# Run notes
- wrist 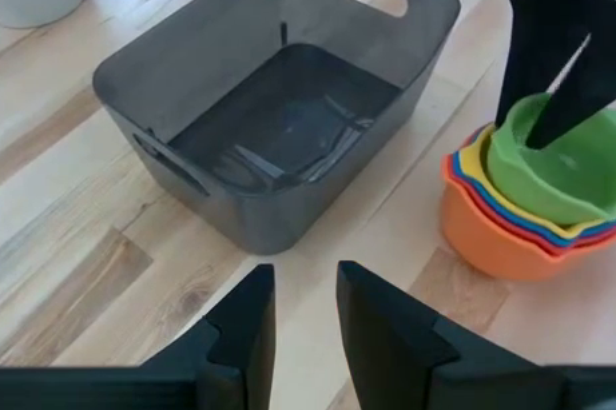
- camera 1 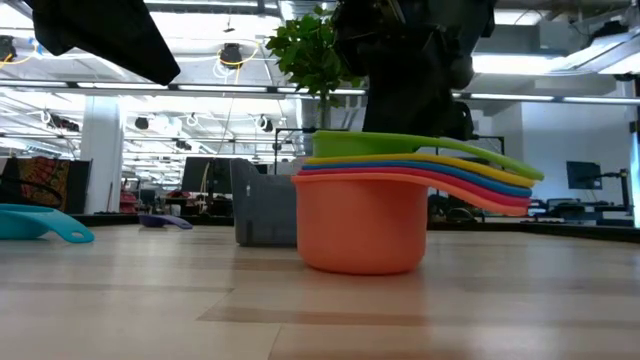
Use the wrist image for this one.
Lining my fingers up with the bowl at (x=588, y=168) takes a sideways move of 15.5 cm right.
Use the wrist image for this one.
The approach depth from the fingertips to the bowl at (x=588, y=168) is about 11.6 cm.
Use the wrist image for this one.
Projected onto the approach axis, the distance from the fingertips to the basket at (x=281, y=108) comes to 23.1 cm.
